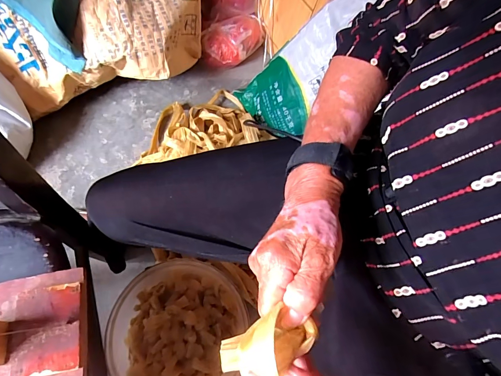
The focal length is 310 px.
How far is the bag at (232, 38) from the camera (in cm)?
107.7
